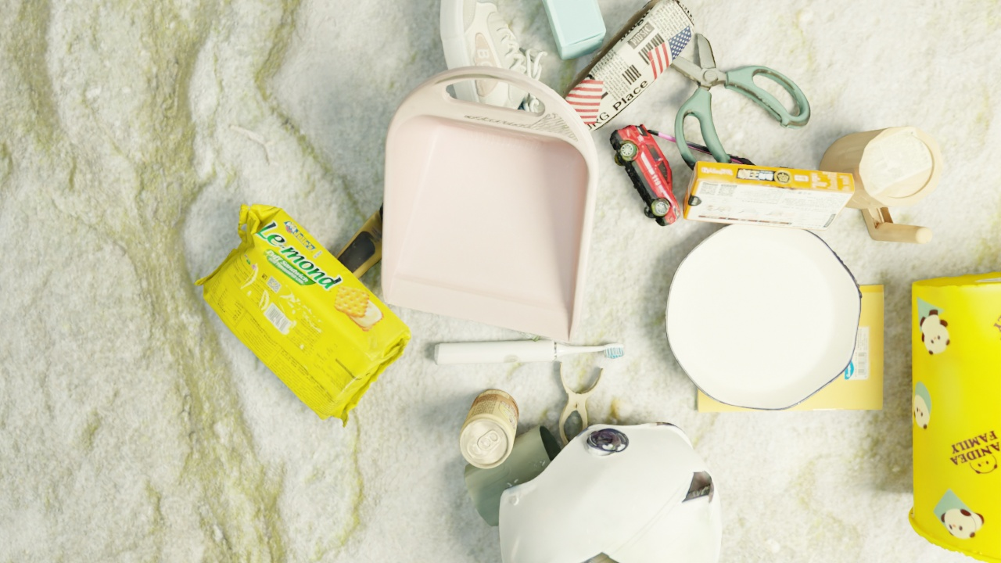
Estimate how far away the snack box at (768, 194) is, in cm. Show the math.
Opposite edges: (687, 190), (847, 203)
Real size ≈ 16.5 cm
Apparent size = √((847 − 687)² + (203 − 190)²) = 161 px
Focal length ≈ 720 px
Distance from the camera = focal length × real size ÷ apparent size = 720 × 16.5 ÷ 161 = 73.8 cm
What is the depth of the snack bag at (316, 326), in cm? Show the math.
Opposite edges: (240, 210), (398, 359)
Real size ≈ 24.6 cm
Apparent size = √((398 − 240)² + (359 − 210)²) = 217 px
Distance from the camera = focal length × real size ÷ apparent size = 720 × 24.6 ÷ 217 = 81.6 cm
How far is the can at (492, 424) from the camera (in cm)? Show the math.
Opposite edges: (488, 389), (488, 468)
Real size ≈ 8.9 cm
Apparent size = 468 − 389 = 79 px
Distance from the camera = focal length × real size ÷ apparent size = 720 × 8.9 ÷ 79 = 81.1 cm
